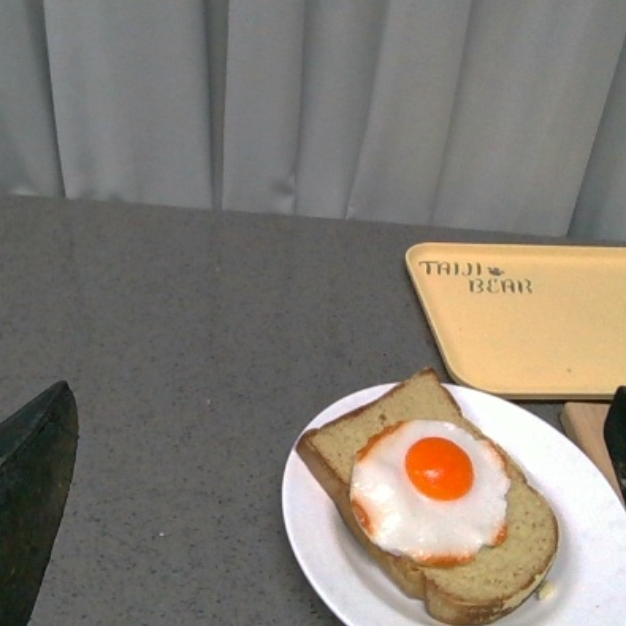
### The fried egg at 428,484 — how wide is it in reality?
86 mm

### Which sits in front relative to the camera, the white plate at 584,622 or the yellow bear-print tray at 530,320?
the white plate

